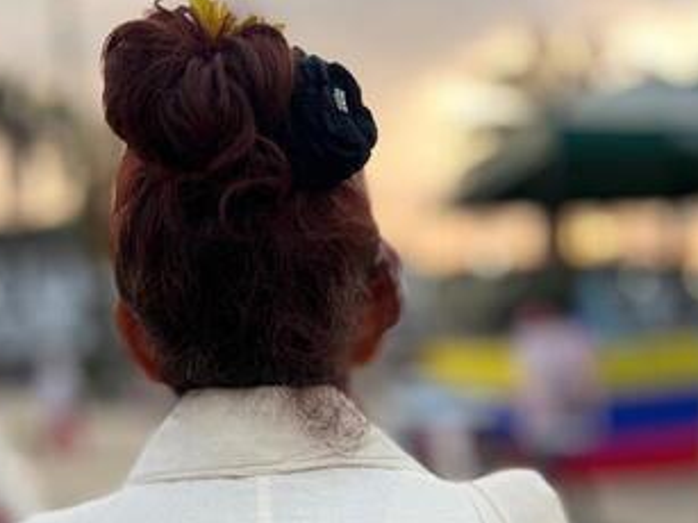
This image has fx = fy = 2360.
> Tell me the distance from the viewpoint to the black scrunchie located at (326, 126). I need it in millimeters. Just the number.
1421
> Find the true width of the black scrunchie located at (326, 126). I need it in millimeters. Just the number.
80
